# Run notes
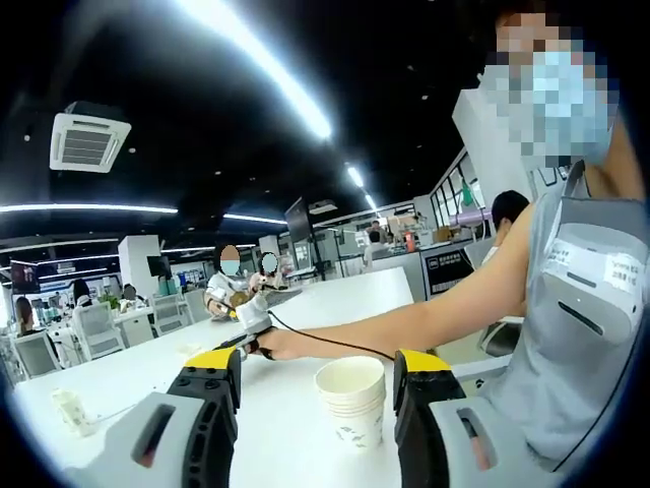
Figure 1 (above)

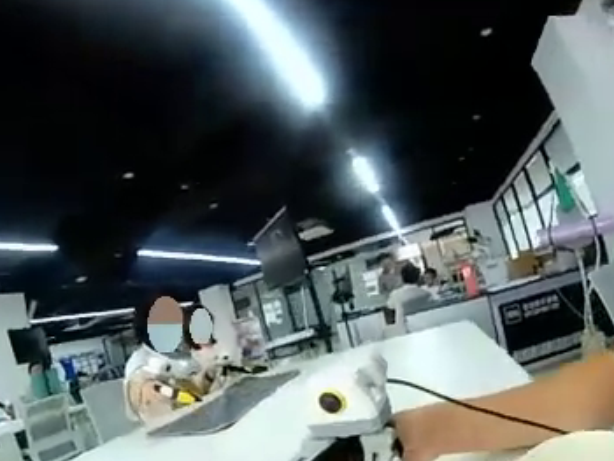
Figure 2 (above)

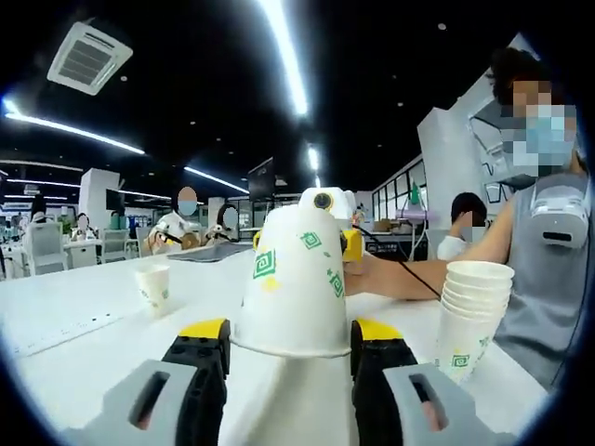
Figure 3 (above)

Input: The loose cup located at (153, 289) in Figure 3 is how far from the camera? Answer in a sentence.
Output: The range from the camera to the loose cup located at (153, 289) in Figure 3 is 0.25 m.
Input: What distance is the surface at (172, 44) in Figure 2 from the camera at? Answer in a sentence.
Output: The distance between the lens and the surface at (172, 44) in Figure 2 is 2.01 m.
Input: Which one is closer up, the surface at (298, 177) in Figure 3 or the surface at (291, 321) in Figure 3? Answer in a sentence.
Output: When the surface at (298, 177) in Figure 3 and the surface at (291, 321) in Figure 3 are compared by distance to the camera, the closer is the surface at (291, 321) in Figure 3.
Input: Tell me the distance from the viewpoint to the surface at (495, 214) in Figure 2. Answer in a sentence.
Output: The distance between the lens and the surface at (495, 214) in Figure 2 is 5.70 m.
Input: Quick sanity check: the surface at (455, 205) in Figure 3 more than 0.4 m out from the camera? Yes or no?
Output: yes
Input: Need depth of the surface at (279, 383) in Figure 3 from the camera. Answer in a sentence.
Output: The range from the camera to the surface at (279, 383) in Figure 3 is 0.15 m.
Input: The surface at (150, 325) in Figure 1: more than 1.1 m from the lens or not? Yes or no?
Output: yes
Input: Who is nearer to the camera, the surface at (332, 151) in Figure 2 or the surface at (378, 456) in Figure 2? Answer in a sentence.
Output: The surface at (332, 151) in Figure 2 and the surface at (378, 456) in Figure 2 differ in depth, and the closer of them is the surface at (378, 456) in Figure 2.
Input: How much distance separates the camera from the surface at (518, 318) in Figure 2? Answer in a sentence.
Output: Seen from the camera, the surface at (518, 318) in Figure 2 lies at a depth of 2.60 m.
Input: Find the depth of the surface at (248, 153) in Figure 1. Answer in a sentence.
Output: The distance between the lens and the surface at (248, 153) in Figure 1 is 2.79 m.
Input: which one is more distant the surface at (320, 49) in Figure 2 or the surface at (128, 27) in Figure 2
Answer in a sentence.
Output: Comparing the surface at (128, 27) in Figure 2 and the surface at (320, 49) in Figure 2, the more distant object is the surface at (320, 49) in Figure 2.
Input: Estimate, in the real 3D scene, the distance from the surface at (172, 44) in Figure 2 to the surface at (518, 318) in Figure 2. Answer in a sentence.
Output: The segment joining the surface at (172, 44) in Figure 2 and the surface at (518, 318) in Figure 2 has a length of 3.18 m.
